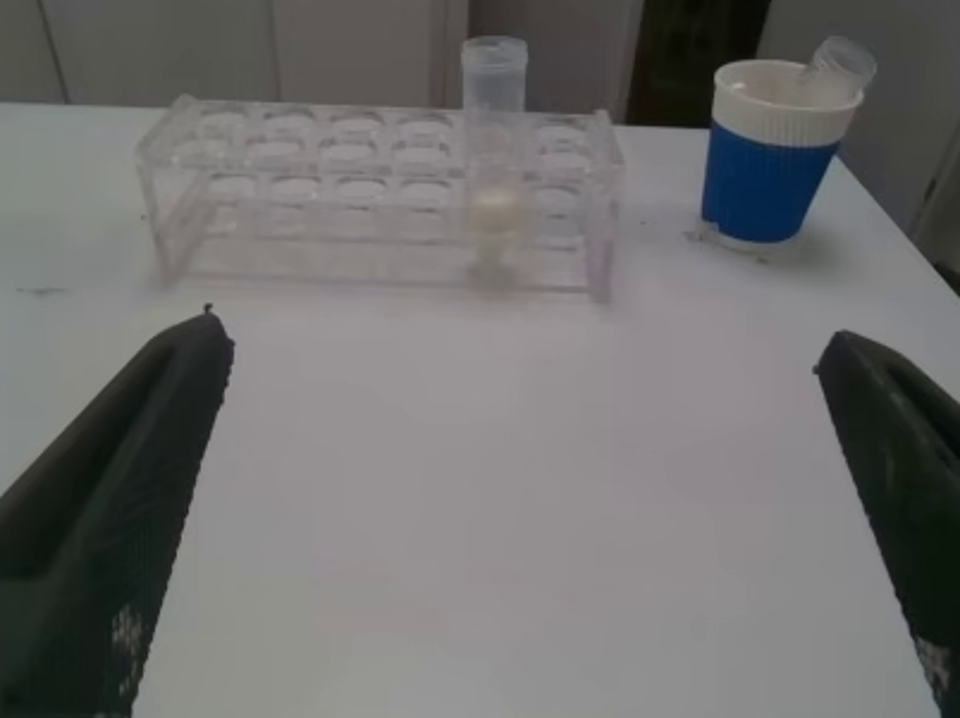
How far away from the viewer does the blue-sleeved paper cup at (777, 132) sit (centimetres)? 40.4 cm.
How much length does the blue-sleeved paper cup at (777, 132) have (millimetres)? 104 mm.
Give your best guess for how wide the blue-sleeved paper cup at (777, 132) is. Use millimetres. 66 mm.
